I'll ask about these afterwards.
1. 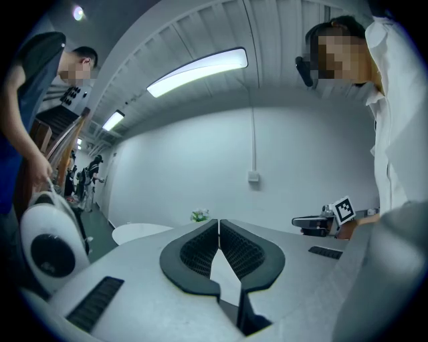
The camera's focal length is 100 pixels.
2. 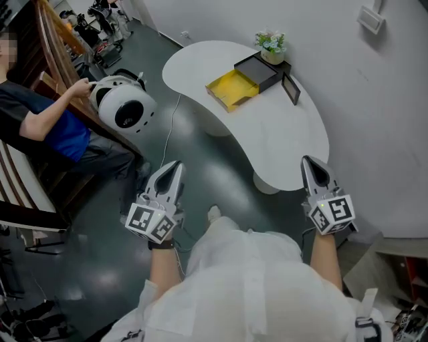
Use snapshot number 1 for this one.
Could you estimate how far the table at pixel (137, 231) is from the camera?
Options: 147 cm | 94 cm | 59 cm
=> 59 cm
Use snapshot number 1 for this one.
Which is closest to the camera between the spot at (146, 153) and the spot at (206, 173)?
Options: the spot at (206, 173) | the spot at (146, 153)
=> the spot at (206, 173)
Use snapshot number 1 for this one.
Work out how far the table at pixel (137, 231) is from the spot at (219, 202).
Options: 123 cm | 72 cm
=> 72 cm
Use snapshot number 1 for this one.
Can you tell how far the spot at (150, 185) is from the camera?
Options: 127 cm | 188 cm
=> 127 cm
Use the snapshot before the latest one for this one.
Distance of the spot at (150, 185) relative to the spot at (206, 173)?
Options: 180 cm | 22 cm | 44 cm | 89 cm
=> 89 cm
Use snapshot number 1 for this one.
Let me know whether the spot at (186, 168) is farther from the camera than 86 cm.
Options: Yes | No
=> Yes
